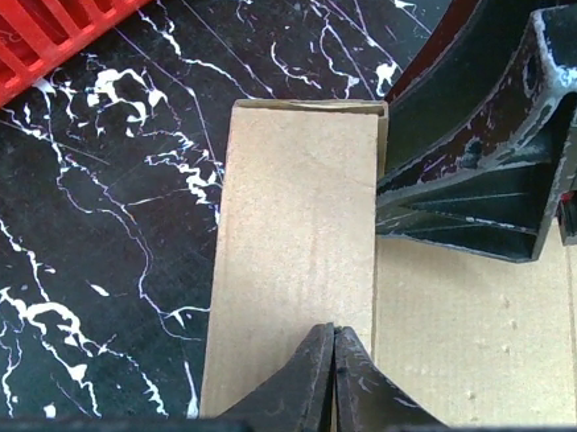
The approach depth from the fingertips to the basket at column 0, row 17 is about 15.4 cm.
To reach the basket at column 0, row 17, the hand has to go left.
